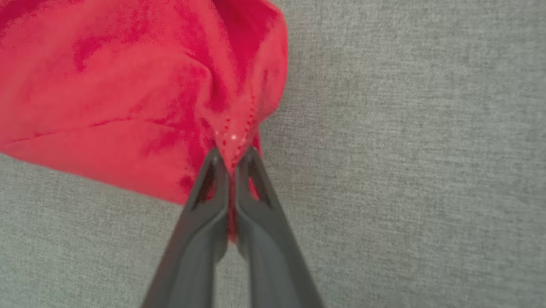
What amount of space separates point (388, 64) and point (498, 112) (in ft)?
0.14

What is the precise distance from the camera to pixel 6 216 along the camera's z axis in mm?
184

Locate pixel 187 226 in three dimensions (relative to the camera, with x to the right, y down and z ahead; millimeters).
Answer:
(-18, 16, 75)

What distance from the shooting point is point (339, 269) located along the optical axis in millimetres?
143

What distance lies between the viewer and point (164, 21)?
14.3cm

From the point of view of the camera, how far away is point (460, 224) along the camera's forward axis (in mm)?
137

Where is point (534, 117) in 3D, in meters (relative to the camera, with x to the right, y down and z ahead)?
(0.092, -0.013, 0.136)

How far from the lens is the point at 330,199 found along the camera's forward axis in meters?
0.15

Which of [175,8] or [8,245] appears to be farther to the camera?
[8,245]

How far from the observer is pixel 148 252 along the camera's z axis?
0.529 feet

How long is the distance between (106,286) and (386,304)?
12.4cm

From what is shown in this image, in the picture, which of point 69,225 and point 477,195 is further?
point 69,225

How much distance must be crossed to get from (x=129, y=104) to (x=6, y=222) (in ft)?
0.40

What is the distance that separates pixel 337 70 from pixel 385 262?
0.08 metres

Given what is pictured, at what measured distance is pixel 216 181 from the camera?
8.9cm

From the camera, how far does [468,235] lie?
13.6 cm

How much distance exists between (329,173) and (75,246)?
0.432 feet

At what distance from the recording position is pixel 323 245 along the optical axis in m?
0.15

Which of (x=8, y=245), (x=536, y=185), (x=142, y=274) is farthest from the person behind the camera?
(x=8, y=245)

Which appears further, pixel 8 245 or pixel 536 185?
pixel 8 245

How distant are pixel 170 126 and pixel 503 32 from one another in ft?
0.43

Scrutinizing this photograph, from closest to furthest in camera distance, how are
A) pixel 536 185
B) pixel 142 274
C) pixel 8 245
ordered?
pixel 536 185 < pixel 142 274 < pixel 8 245

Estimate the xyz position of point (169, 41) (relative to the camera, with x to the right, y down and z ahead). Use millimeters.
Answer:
(-44, -48, 143)
